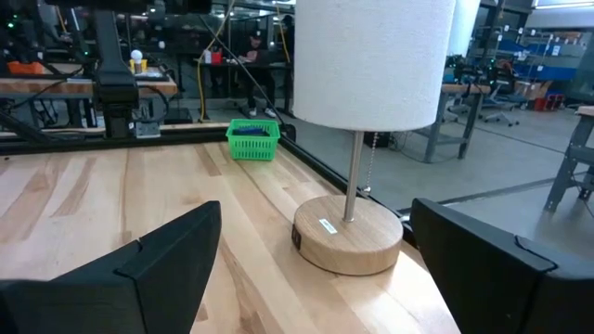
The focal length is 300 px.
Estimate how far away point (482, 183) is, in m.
2.856
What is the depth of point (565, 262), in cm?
6.1
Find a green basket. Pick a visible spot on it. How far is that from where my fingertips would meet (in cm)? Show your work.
Where the fingertips would meet: pixel (323, 218), depth ≈ 10.9 cm
Green basket: pixel (252, 147), depth ≈ 64.2 cm
Forward = object depth - fingertip depth = 64.2 - 10.9 = 53.3 cm
Right of the fingertips ≈ -9.8 cm
Down from the fingertips ≈ -5.9 cm
Distance = √(forward² + right² + down²) = √(53.3² + (-9.8)² + (-5.9)²) = 54.5 cm
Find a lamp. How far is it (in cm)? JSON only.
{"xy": [372, 46], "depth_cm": 25.1}
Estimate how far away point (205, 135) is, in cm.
74.9
